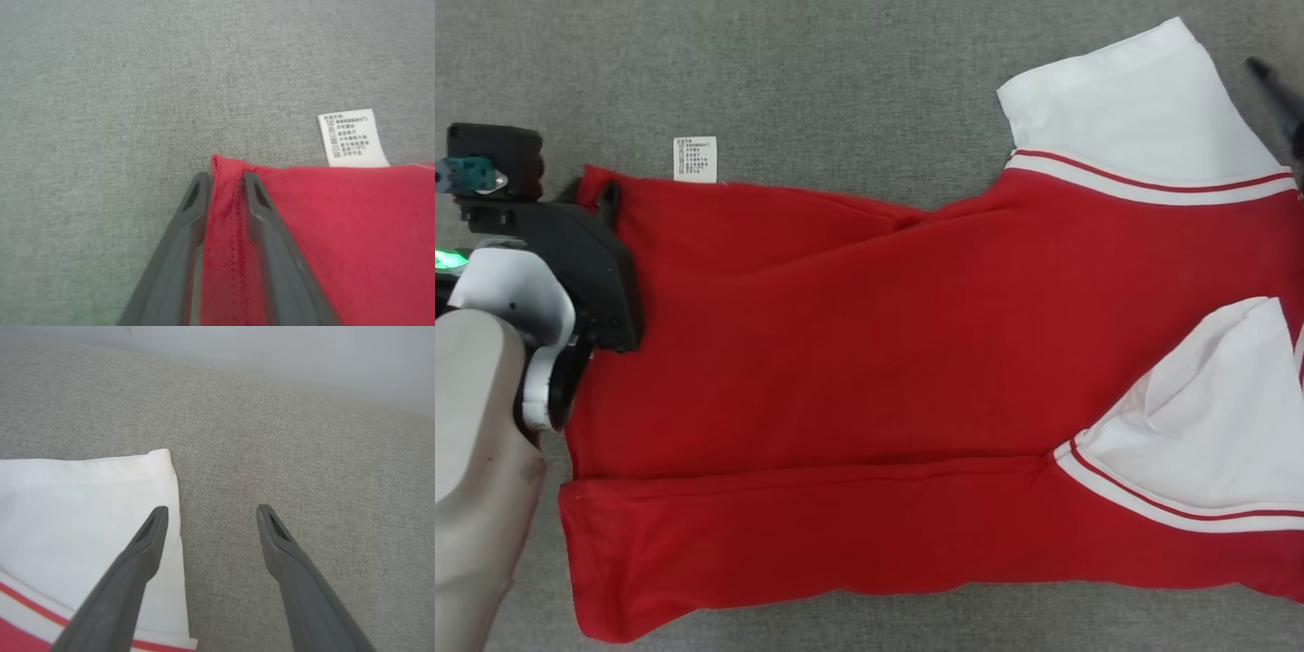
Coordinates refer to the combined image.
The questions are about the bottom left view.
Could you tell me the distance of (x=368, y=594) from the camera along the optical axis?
135mm

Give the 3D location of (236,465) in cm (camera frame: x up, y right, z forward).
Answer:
(1.8, 1.5, 16.9)

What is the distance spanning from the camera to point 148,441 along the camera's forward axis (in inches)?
6.85

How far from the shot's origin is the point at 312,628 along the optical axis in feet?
0.182

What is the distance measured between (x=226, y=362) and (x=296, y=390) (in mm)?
195

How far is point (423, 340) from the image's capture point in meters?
0.275

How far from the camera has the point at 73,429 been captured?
0.175 m

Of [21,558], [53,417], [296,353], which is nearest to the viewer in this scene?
[21,558]

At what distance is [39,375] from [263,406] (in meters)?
0.202

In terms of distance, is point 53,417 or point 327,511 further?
point 53,417

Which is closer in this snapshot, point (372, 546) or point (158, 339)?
point (372, 546)

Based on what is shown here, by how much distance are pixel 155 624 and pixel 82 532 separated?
0.074 metres

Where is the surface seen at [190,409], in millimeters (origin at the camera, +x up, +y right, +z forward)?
(66, -22, 192)

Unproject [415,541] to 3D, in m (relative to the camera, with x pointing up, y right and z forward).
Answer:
(-0.038, 0.144, 0.153)

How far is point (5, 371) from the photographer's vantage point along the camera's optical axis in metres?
0.204

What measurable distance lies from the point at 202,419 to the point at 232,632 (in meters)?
0.157

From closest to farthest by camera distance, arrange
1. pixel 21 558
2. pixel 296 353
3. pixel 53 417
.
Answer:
pixel 21 558 < pixel 53 417 < pixel 296 353

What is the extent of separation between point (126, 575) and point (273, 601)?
9.6cm

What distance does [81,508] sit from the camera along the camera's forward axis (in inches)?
5.75

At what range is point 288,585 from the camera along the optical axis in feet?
0.230

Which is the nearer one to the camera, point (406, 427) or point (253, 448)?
point (253, 448)

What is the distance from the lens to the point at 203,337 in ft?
1.109

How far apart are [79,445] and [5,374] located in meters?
0.119
